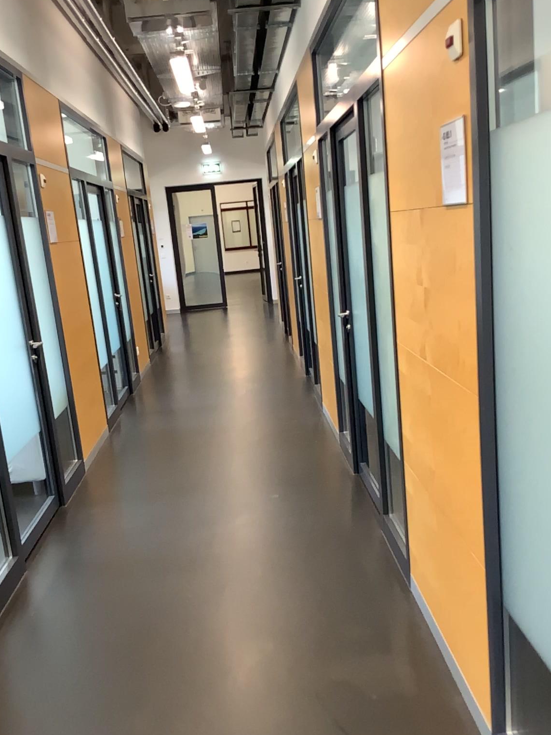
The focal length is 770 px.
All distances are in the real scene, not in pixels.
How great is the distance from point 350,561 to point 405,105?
81.5 inches

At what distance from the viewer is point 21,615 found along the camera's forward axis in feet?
10.8

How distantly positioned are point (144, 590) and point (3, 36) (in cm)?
310

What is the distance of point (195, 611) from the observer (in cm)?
321

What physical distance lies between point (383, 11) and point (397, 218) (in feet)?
2.18

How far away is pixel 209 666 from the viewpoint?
110 inches

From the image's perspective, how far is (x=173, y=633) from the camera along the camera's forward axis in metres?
3.05

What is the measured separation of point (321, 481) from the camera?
15.4ft

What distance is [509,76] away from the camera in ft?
7.57

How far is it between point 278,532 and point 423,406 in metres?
1.57

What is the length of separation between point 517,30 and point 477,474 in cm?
134

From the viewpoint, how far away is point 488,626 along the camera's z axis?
7.39 feet

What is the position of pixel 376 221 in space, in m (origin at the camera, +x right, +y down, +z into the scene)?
(0.53, -0.76, 4.04)

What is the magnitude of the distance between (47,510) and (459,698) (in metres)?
2.69

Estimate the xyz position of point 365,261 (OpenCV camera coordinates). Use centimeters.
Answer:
(49, -58, 418)

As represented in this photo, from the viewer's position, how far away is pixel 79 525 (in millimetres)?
4270

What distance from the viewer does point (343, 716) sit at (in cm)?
244

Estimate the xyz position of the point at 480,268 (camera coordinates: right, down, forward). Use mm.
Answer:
(521, -251, 1949)
